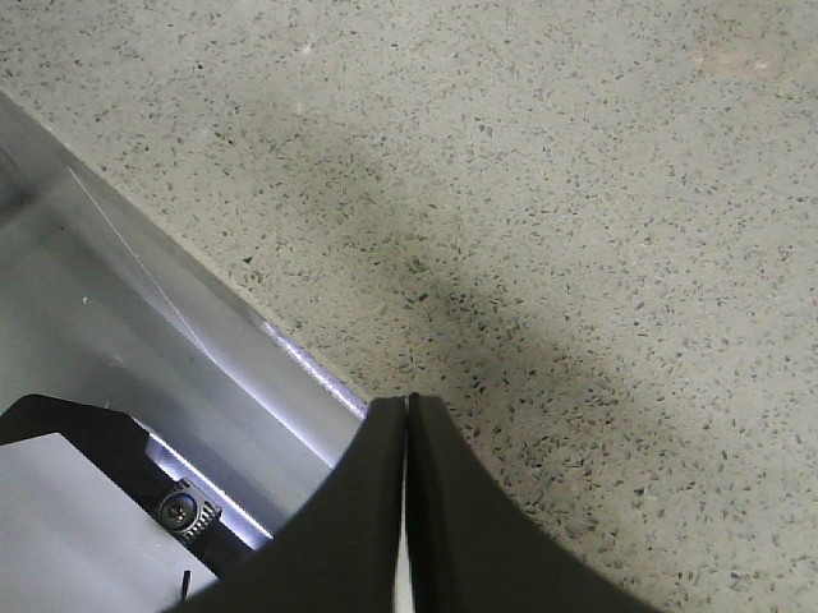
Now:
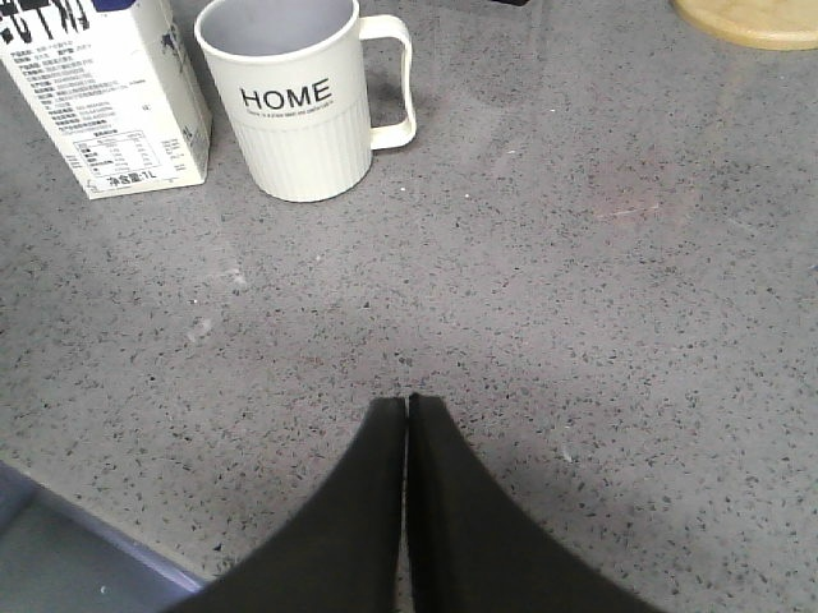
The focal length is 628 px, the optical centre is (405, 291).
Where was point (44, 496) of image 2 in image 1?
[63, 159]
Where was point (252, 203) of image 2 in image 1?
out of view
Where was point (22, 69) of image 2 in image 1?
out of view
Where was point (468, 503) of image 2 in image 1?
on the gripper
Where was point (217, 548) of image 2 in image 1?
[247, 260]
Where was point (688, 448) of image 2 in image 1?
[761, 299]
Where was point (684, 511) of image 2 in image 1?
[737, 356]
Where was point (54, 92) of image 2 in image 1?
out of view
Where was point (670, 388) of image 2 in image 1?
[762, 235]
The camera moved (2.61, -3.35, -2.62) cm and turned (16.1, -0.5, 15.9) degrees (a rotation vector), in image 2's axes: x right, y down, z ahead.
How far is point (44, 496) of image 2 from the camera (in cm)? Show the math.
Match in image 1: (63, 159)
Lens distortion: small
With the camera's turn undone = (63, 159) rotated by (-16.1, 0.5, -15.9) degrees = (71, 433)
Disparity in y = 433 - 496 = -63 px
Pixels from centre = 433 - 291 = 142 px
Depth = (focal length · move down - pixels from centre · move ahead) / disparity = (628 · (-3.35) - 142 · (-2.62)) / (-63) = (-2103.8 - (-372.04)) / (-63) = -1731.76 / (-63) = 27.5 cm
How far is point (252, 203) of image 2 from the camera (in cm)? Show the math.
Match in image 1: out of view, so can't triangulate
Estimated depth ≈ 37.5 cm
